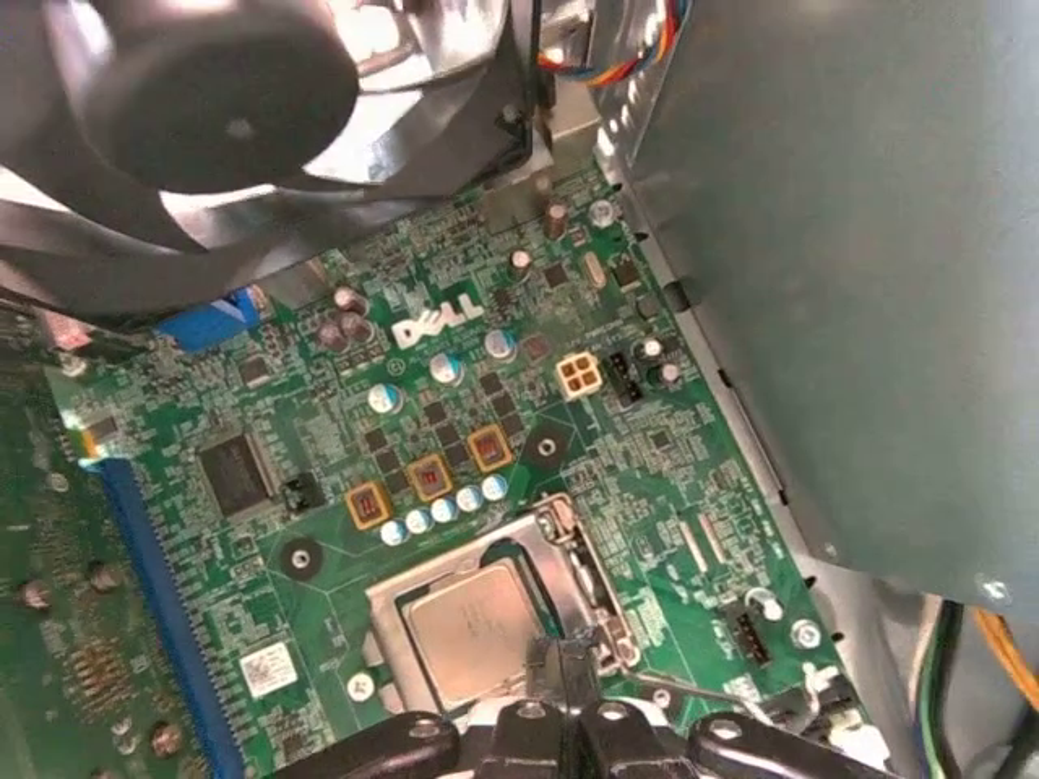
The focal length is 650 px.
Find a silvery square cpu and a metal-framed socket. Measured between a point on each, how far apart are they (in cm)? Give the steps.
Silvery square cpu: at (479, 633), depth ≈ 17.0 cm
Metal-framed socket: at (569, 560), depth ≈ 17.3 cm
Offset in the image plane ≈ 3.0 cm
Depth offset = 17.3 - 17.0 = 0.3 cm
Straight-line distance = sqrt(offset in the image plane^2 + depth offset^2) = sqrt(3.0^2 + 0.3^2) = 3.0 cm
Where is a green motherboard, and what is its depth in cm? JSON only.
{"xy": [406, 422], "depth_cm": 18.2}
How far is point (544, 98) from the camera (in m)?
0.160
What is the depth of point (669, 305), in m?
0.189
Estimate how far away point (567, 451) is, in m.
0.182
